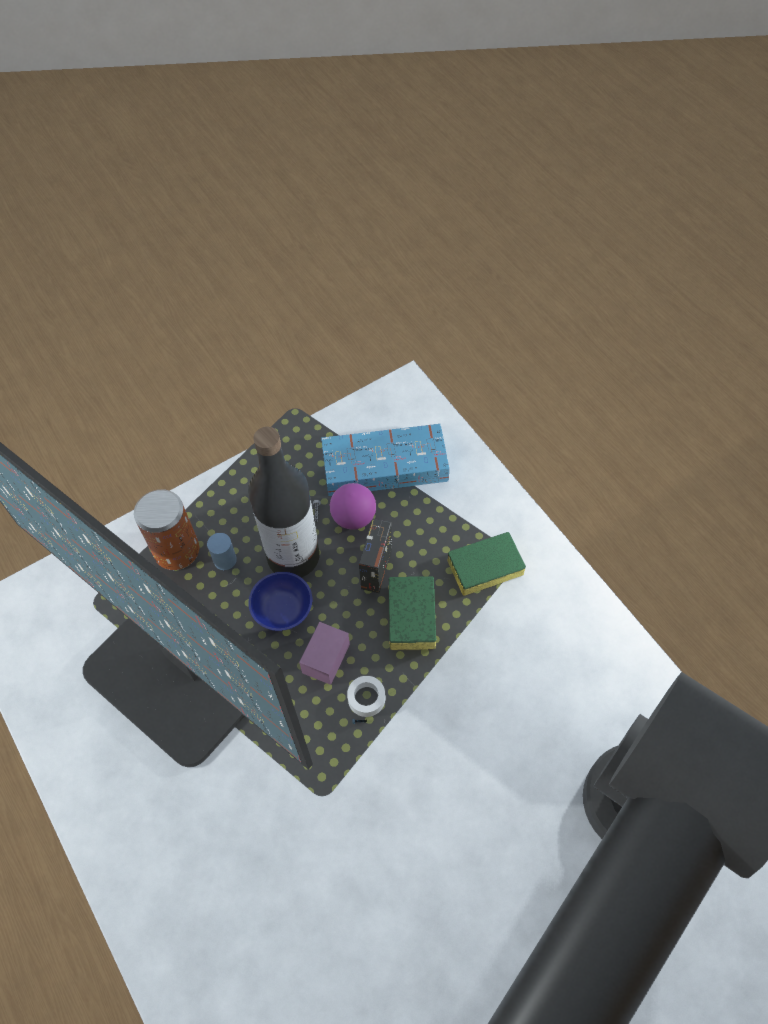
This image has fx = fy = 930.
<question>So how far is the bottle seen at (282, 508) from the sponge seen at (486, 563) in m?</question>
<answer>0.31 metres.</answer>
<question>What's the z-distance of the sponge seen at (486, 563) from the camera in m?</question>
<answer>1.29 metres.</answer>
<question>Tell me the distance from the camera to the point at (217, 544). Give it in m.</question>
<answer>1.29 metres.</answer>
